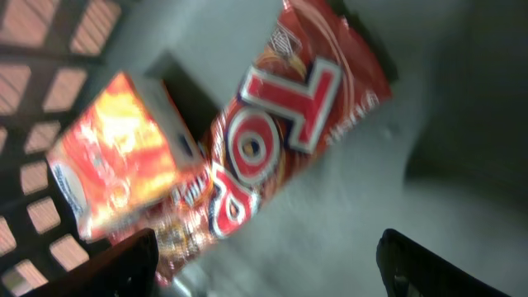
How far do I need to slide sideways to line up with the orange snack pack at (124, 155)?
61 millimetres left

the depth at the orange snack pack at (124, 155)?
116 millimetres

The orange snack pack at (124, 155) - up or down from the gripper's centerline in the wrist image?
up

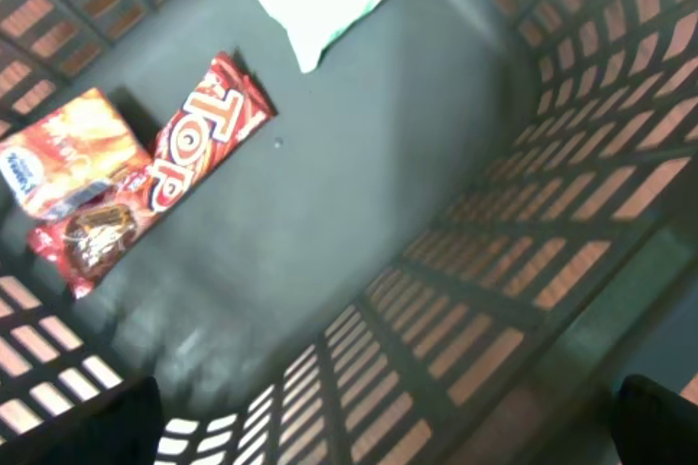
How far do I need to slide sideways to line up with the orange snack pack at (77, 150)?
159 millimetres left

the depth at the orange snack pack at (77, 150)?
242 millimetres

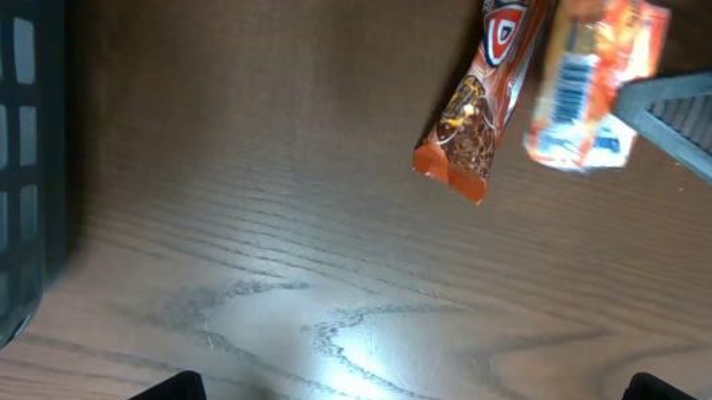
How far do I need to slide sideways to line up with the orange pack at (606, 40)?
103 millimetres right

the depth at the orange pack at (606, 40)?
229 millimetres

